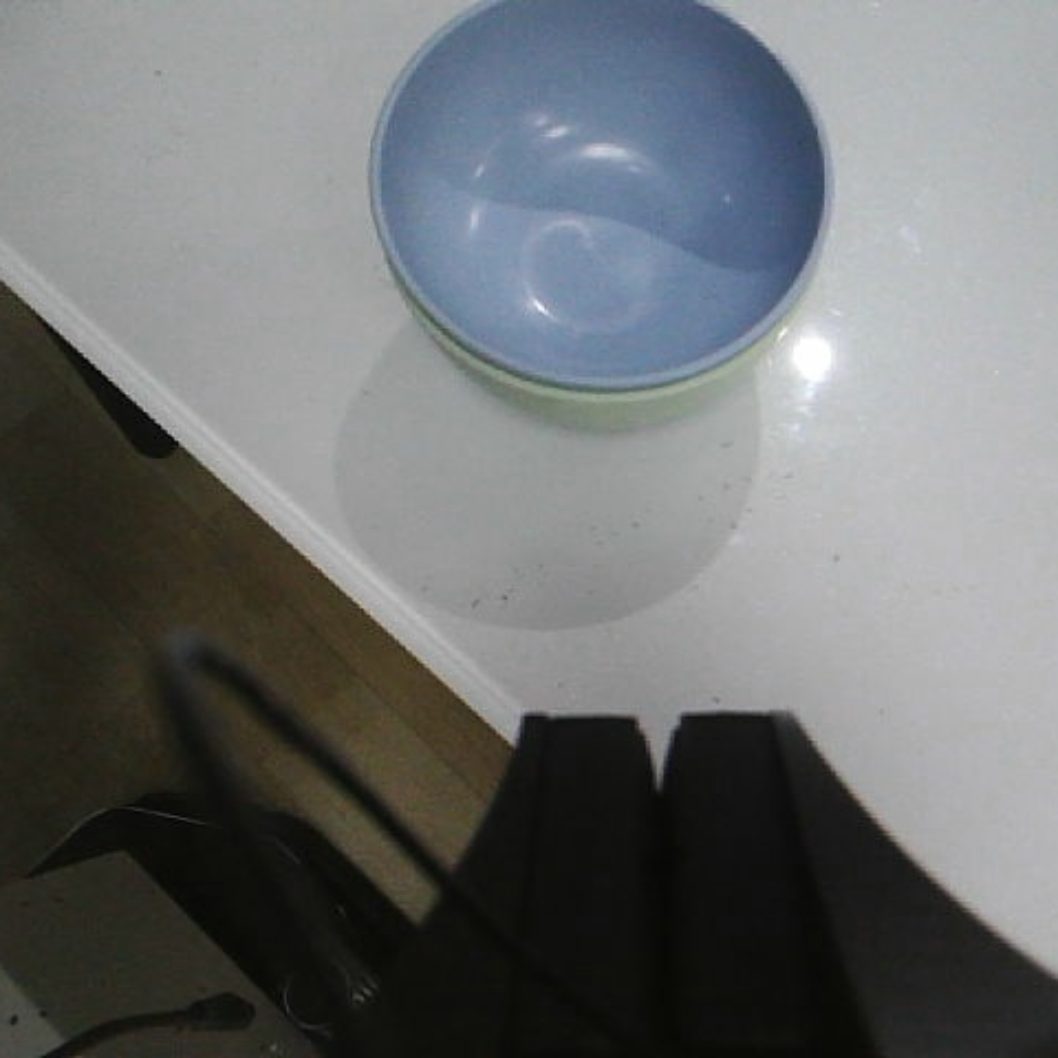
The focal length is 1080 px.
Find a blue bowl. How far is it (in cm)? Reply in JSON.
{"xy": [598, 170], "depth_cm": 37.7}
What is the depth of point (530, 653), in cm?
33.6
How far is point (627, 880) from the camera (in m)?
0.085
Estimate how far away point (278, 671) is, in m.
1.110
